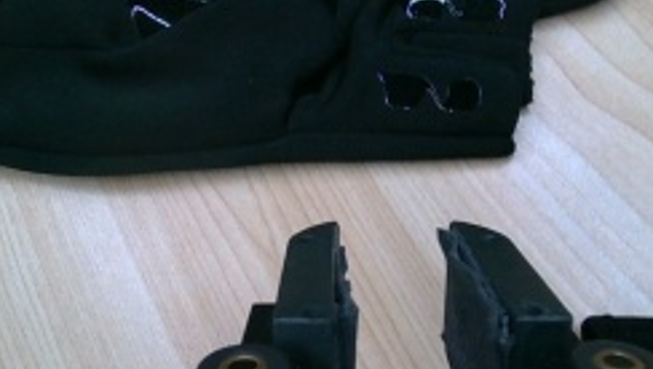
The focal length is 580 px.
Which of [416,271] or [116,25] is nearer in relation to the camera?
[416,271]

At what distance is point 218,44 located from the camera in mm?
190

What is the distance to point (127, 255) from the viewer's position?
0.18m

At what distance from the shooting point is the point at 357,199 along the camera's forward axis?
0.18 m

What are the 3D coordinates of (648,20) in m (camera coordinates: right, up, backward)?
(0.104, 0.053, -0.188)

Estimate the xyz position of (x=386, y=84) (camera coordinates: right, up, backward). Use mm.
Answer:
(19, 31, -183)

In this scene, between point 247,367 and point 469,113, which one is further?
point 469,113

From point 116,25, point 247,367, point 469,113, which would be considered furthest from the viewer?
point 116,25

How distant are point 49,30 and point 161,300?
0.10 m

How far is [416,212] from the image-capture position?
0.574 ft

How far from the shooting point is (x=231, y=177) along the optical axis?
0.621 ft

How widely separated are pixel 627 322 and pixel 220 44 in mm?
144

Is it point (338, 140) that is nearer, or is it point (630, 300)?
point (630, 300)

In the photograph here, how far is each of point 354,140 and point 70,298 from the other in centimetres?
10.1

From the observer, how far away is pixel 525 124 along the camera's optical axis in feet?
0.59

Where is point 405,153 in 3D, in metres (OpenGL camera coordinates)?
(0.024, 0.009, -0.180)

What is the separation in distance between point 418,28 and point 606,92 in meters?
0.06

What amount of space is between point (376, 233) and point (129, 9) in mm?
111

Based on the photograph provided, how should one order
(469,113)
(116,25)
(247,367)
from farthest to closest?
1. (116,25)
2. (469,113)
3. (247,367)

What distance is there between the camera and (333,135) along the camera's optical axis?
18.2 cm

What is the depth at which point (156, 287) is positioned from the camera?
178 mm

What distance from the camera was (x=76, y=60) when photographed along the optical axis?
0.20 metres

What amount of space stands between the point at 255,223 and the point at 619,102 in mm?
119
